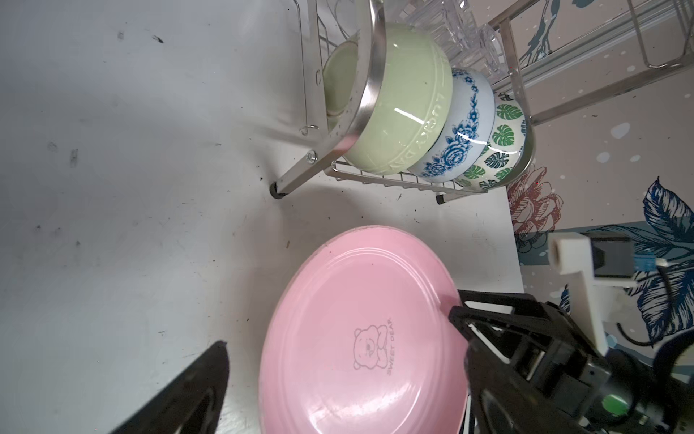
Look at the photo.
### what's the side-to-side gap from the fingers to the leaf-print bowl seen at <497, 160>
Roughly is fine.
Right by 19 cm.

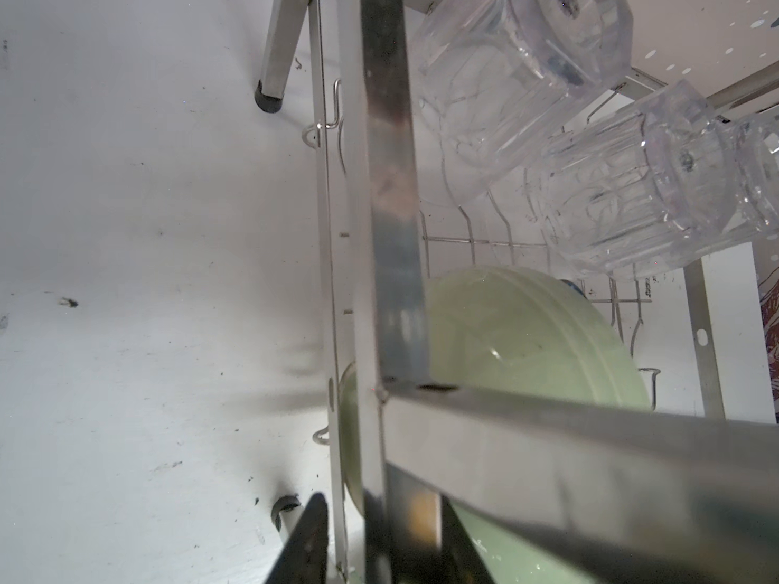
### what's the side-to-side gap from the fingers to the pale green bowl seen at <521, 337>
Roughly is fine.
Right by 4 cm.

